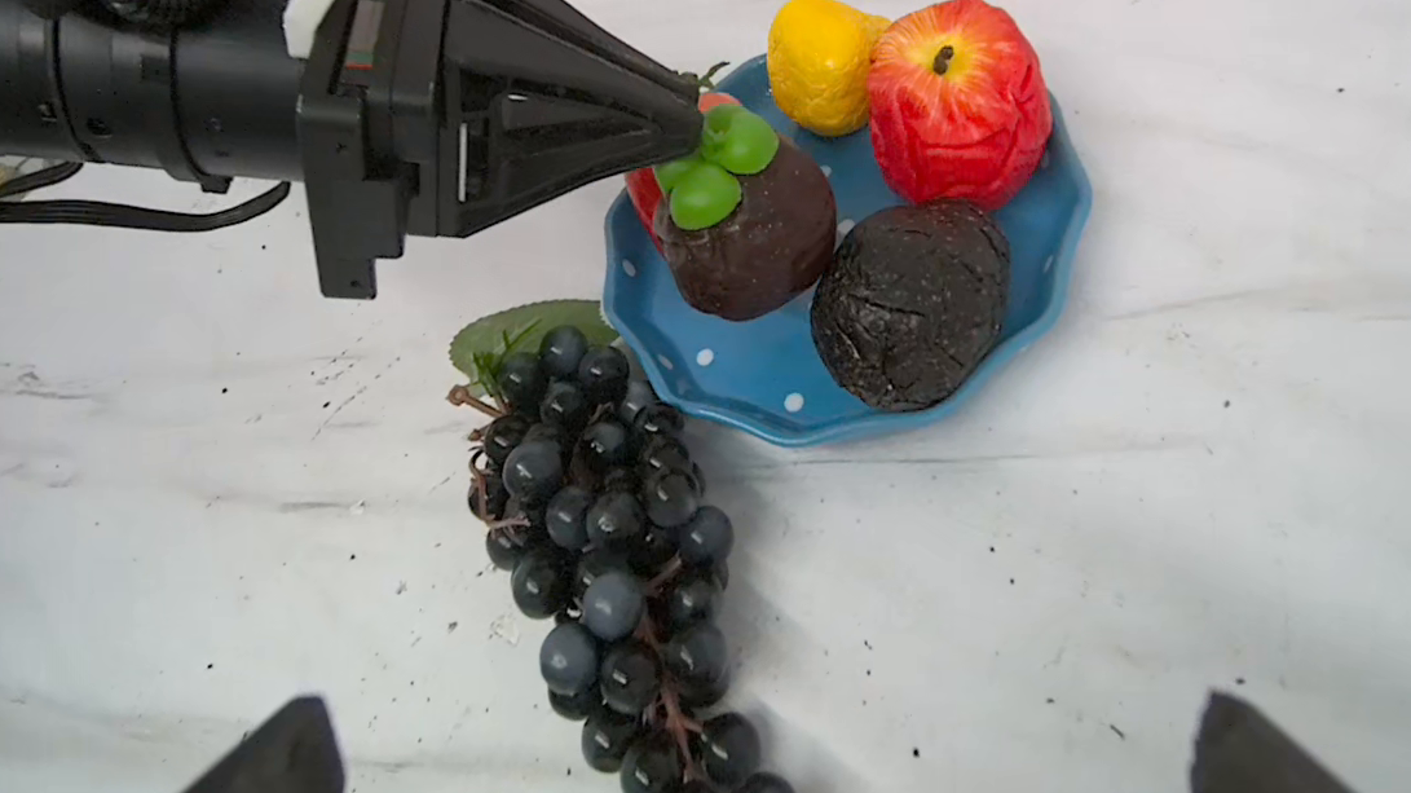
Suppose a haze effect is added that grows stronger toward the top of the picture; which of the apple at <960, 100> or the round dark brown-purple fruit at <908, 311> looks hazier? Return JSON. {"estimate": "the apple"}
Scanning upward from the bottom edge of the image, which of the round dark brown-purple fruit at <908, 311> or the apple do you hit last? Return JSON. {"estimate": "the apple"}
To push the apple off the nearer of the photo's left and right edges, which side of it do I poke, left or right? Return JSON. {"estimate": "left"}
Which thirds line would the apple have to cross the centre of the frame to reach: left or right? Return JSON. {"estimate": "left"}
